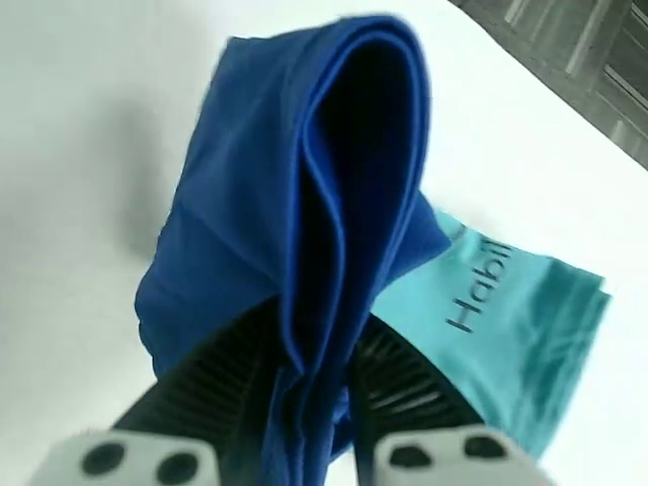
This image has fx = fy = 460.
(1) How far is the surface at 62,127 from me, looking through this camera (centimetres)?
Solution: About 25.6 centimeters from the camera.
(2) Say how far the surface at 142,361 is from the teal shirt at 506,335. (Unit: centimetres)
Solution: Just about 23.8 centimeters.
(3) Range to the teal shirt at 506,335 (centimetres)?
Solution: The depth is 32.0 centimeters.
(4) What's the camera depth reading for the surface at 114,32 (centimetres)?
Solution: 26.6 centimeters or so.
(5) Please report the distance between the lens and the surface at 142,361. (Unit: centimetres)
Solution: Estimated at 26.2 centimeters.
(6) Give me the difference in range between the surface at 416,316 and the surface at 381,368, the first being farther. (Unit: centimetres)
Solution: Just about 20.2 centimeters.
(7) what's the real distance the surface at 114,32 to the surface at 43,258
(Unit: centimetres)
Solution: The distance is about 13.5 centimeters.
